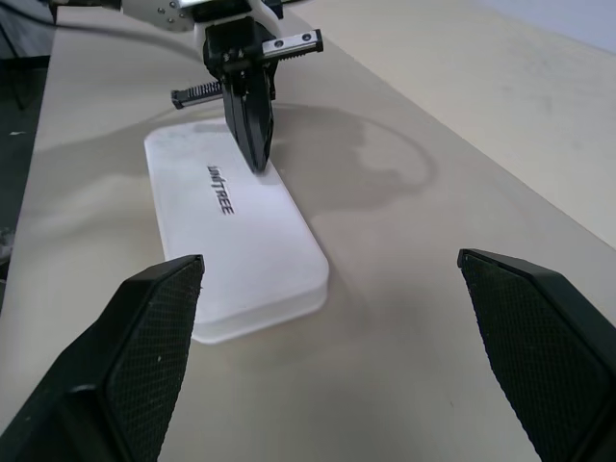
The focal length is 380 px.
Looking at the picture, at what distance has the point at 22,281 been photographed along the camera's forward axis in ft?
0.788

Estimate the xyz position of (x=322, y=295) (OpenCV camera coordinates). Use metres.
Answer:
(0.011, 0.036, 0.212)

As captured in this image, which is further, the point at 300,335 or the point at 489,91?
the point at 489,91

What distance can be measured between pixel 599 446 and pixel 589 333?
0.018m

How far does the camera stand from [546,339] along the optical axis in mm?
67

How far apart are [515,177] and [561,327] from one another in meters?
0.283

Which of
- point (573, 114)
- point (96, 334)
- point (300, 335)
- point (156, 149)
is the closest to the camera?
point (96, 334)

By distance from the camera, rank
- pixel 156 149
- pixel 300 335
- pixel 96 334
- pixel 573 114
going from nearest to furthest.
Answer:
pixel 96 334 → pixel 300 335 → pixel 156 149 → pixel 573 114

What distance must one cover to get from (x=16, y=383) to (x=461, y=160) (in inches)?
13.42

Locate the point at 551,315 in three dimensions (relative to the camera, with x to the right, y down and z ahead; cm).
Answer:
(4.4, 1.5, 6.6)

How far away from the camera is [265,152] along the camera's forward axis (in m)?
0.272

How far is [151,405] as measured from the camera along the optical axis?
0.220ft

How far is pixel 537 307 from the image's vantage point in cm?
7.0

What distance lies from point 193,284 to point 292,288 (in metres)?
0.115

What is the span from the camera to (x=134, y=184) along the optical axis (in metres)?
0.303

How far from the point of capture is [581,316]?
0.210ft

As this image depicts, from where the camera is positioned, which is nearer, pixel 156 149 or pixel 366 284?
pixel 366 284

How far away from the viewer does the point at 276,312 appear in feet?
0.670

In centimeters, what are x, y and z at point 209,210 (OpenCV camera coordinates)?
(-6.0, -1.3, 24.1)

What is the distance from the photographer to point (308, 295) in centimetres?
20.7

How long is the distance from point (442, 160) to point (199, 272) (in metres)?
0.275

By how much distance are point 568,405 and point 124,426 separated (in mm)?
71

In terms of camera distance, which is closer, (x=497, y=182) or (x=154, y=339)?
(x=154, y=339)
